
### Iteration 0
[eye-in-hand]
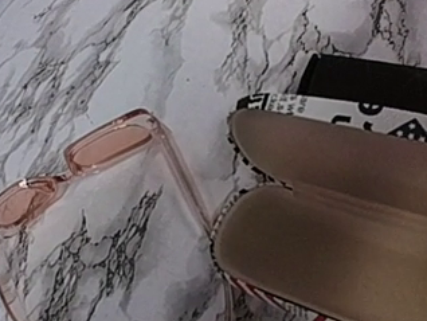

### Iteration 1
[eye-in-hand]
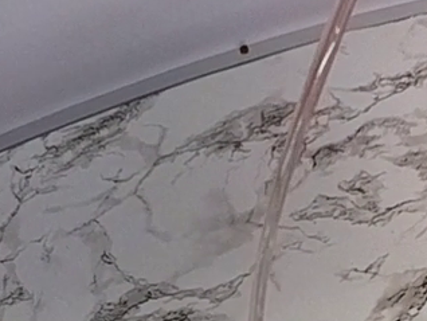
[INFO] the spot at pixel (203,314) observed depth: 11.9 inches
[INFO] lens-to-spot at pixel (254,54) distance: 16.4 inches
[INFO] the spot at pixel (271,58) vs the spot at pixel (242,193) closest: The spot at pixel (242,193)
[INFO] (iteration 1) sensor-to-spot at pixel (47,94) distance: 17.9 inches
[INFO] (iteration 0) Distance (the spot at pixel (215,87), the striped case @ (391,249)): 6.0 inches
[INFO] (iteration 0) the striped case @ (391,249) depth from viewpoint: 7.5 inches
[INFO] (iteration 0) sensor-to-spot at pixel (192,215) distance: 10.0 inches
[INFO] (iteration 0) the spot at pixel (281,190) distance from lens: 8.8 inches
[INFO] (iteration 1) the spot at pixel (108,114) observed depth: 16.8 inches
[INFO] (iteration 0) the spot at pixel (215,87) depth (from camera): 11.3 inches
